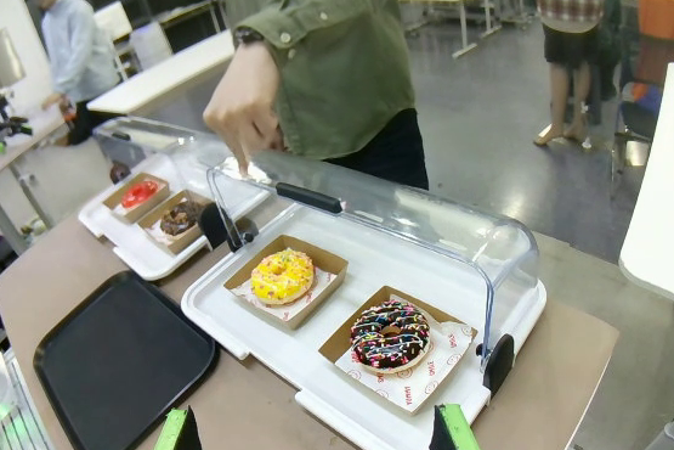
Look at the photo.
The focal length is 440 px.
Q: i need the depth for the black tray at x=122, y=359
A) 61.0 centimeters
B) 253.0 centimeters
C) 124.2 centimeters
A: A
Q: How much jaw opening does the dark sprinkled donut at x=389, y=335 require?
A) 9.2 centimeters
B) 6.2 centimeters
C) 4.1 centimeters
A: A
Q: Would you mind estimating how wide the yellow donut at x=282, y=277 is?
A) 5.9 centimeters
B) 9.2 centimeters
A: B
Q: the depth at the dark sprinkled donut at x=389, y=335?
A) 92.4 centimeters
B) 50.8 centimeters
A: B
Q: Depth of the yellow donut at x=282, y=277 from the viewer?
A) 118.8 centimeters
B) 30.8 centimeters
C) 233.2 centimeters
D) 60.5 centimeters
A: D
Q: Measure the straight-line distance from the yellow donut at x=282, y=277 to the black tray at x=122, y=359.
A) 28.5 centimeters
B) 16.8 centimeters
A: A
